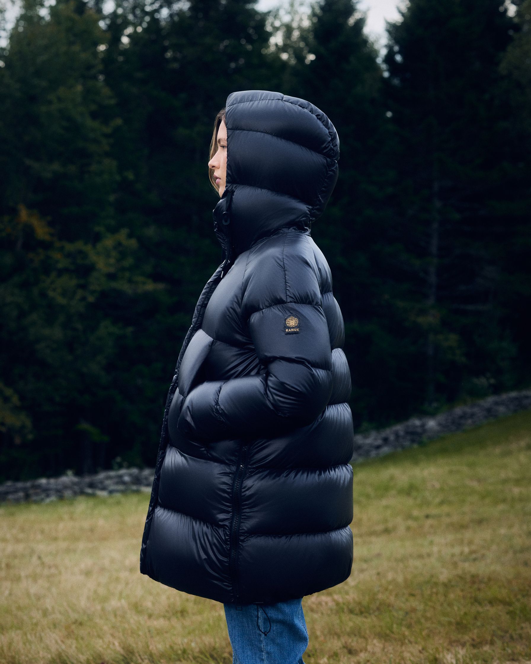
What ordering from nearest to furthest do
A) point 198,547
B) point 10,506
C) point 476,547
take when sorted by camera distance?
1. point 198,547
2. point 476,547
3. point 10,506

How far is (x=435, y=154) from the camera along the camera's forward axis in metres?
24.6

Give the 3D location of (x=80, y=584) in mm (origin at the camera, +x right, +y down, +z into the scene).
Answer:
(-1408, 1921, 5090)

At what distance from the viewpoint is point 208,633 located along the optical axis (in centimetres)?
358

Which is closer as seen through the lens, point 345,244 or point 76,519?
point 76,519

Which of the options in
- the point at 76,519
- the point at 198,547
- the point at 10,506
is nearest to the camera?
the point at 198,547

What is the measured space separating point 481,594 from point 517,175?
923 inches

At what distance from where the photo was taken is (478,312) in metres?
26.6

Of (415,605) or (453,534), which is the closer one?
(415,605)

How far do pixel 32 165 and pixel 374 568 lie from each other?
65.2ft

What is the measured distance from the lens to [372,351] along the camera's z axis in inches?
1006

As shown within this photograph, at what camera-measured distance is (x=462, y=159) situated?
25312 millimetres

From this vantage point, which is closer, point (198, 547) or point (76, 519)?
point (198, 547)

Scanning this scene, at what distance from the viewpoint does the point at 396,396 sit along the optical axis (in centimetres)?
2619

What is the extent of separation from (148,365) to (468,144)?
14752 mm

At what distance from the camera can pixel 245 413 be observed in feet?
6.64

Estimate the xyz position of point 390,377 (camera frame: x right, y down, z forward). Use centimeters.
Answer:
(484, 175, 2588)

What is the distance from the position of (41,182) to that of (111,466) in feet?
35.3

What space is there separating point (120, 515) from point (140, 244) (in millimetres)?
17666

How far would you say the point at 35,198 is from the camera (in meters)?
22.4

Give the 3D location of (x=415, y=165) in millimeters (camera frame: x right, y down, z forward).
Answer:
(5786, -6401, 25688)

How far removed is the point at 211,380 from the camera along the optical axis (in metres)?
2.22

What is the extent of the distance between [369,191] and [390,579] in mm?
22411
